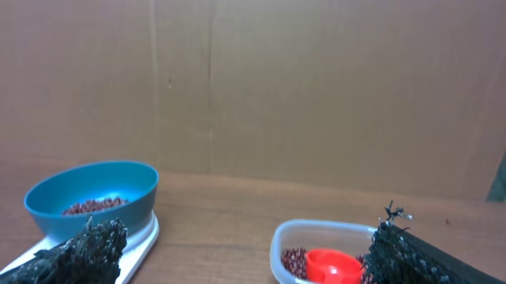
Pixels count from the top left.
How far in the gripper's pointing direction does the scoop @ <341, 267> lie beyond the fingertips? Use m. 0.150
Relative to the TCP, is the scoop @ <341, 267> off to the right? Yes.
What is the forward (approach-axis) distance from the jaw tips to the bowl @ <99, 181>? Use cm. 29.7
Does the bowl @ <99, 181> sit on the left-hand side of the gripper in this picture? Yes.
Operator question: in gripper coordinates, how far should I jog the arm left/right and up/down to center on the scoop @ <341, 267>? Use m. 0.111 to the right; 0.202 down
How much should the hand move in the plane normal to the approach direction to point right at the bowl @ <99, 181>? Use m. 0.263 to the left; 0.174 down
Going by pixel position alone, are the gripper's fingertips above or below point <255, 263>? Above.
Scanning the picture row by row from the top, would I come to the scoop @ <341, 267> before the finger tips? No.
